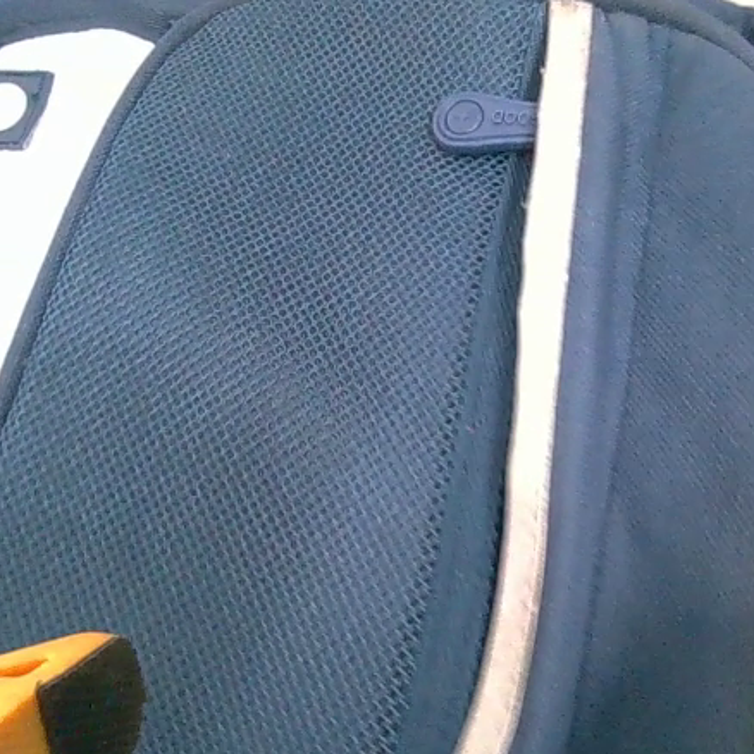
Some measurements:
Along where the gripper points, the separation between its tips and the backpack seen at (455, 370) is 3.9cm.
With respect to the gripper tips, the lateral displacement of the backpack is 0.1cm left.
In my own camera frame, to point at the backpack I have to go up.
